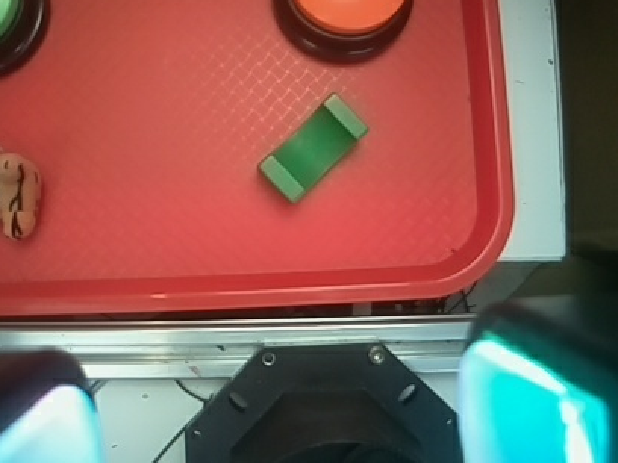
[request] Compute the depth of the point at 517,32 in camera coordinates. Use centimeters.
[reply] 33.0 cm
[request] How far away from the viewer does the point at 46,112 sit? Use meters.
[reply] 0.298 m
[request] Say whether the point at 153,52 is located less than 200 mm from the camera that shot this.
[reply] nope
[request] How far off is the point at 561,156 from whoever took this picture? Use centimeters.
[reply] 33.3 cm
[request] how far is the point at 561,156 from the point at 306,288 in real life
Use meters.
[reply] 0.191 m
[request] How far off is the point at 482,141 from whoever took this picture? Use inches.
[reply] 12.3 in
